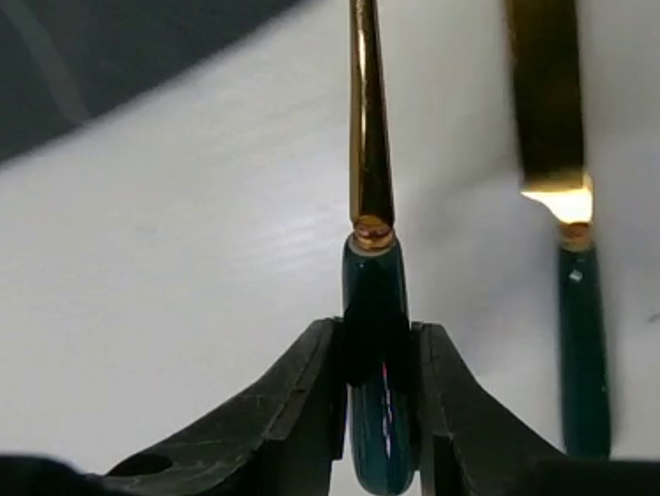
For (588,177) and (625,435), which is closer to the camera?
(588,177)

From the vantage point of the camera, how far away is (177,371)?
22.6 centimetres

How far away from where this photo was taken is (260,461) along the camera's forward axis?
0.082 m

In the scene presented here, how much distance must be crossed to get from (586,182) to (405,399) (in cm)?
6.7

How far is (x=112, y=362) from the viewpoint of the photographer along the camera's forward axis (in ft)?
0.755

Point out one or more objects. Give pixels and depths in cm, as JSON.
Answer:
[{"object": "knife", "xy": [544, 9], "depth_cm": 14.0}, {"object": "spoon", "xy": [367, 97], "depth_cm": 11.9}]

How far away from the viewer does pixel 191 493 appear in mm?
62

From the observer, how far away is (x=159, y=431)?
24.5cm

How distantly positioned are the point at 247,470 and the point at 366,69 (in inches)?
2.75

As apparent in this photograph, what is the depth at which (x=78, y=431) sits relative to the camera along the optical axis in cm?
25.3

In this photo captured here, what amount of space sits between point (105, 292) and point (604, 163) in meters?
0.146

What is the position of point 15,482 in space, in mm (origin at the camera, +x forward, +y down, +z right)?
(39, 13, -17)

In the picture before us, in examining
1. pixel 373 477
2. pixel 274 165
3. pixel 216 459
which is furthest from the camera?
pixel 274 165

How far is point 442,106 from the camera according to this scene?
158mm

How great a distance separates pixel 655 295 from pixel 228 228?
4.53 inches

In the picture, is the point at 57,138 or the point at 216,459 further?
the point at 57,138

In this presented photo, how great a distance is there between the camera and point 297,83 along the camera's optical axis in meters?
0.164

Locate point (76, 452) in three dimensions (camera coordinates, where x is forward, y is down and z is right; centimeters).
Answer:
(26.1, 7.4, -9.1)
